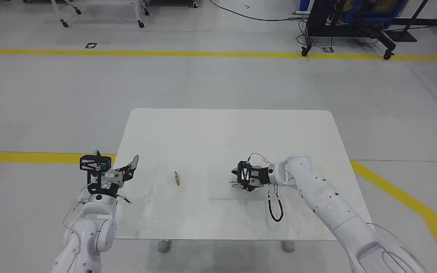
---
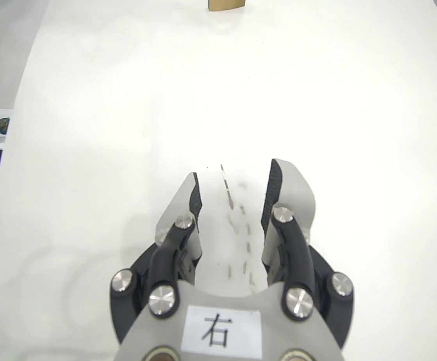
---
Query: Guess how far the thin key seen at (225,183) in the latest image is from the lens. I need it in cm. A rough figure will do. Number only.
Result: 16
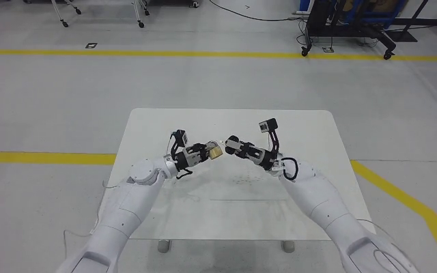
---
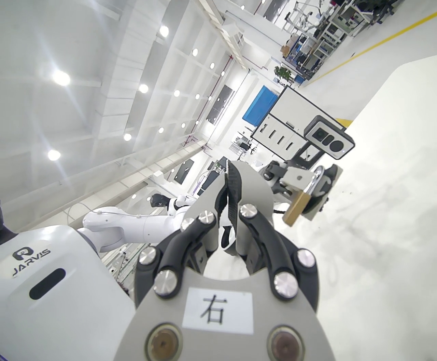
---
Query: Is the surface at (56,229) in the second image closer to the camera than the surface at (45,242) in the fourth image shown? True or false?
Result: True
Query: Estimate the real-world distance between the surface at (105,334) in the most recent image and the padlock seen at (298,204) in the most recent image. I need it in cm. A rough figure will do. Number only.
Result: 46
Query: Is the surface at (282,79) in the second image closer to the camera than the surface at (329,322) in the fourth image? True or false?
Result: True
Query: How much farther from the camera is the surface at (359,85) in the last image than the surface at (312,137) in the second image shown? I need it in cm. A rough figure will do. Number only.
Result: 200
